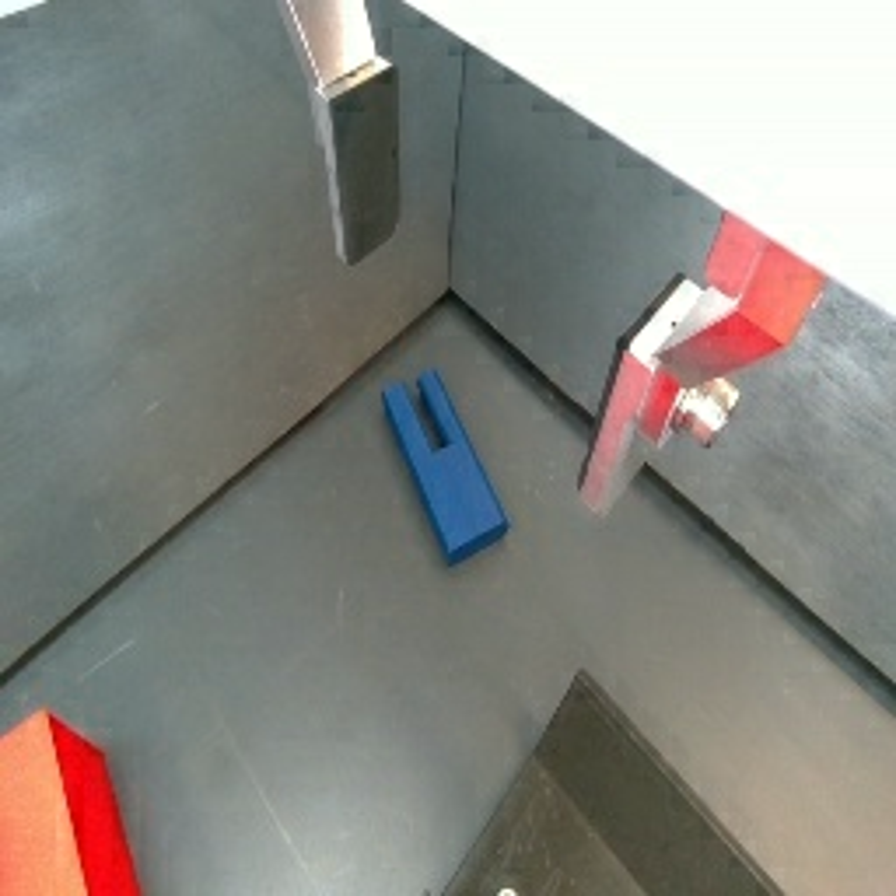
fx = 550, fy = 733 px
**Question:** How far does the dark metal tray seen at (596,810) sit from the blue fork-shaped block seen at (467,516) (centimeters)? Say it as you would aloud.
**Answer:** thirteen centimetres

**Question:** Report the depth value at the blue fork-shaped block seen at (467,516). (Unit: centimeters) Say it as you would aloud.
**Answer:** thirty-one centimetres

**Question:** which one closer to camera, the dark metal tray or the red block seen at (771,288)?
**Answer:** the red block

